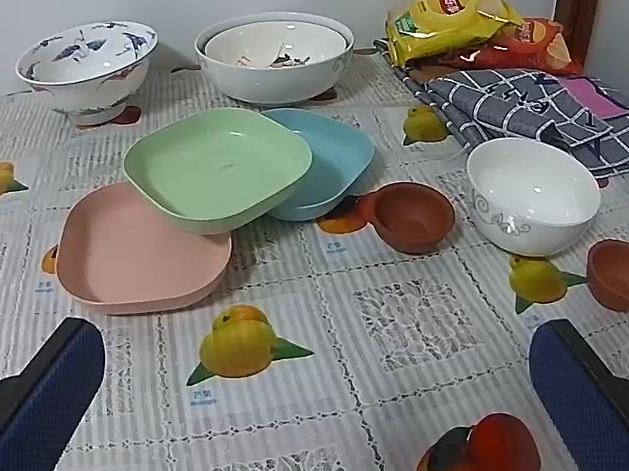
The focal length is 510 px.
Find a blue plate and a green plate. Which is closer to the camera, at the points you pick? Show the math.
Blue plate: at (342, 150), depth: about 50.7 cm
Green plate: at (218, 168), depth: about 44.9 cm
Comparison: 44.9 < 50.7
Closer: green plate
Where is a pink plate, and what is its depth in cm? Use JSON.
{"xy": [121, 258], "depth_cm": 39.4}
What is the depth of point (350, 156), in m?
0.498
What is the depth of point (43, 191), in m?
0.463
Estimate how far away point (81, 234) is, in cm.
40.1
